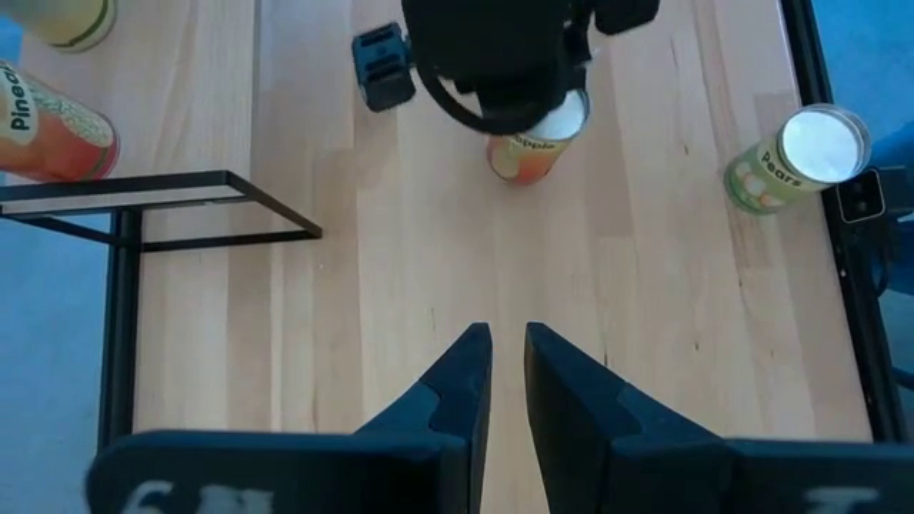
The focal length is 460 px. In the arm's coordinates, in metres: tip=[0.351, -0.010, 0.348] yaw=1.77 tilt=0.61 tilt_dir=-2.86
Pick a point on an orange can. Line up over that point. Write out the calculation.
Orange can: at (59, 137)
Going straight down, the gripper lands at: (492, 375)
Gap right in the image ≈ -0.294 m
Gap up in the image ≈ 0.151 m
Image right, in the arm's axes = (cos(yaw), sin(yaw)) = (cos(1.77), sin(1.77)) = (-0.198, 0.980)
Image up, in the arm's axes = (-sin(yaw), cos(yaw)) = (-0.980, -0.198)
Move = gap right · image right + gap up · image up = -0.294 · (-0.198, 0.980) + 0.151 · (-0.980, -0.198) = (-0.090, -0.318) m
New position = tip + move = (0.351, -0.010) + (-0.090, -0.318) = (0.261, -0.328) m
Length of the move = √((-0.090)² + (-0.318)²) = 0.330 m
Lined up before the move (within 0.02 m)? 0.330 ≥ 0.02, so no
